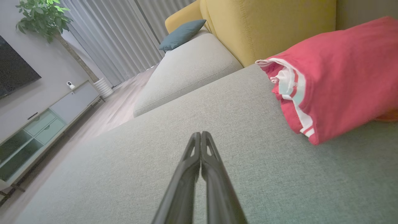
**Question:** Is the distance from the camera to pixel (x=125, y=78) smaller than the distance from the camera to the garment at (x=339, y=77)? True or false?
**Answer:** False

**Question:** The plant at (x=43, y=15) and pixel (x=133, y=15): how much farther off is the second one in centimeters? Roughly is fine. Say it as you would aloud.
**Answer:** Eighty centimetres

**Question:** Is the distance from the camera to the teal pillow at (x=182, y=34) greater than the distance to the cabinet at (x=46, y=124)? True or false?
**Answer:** False

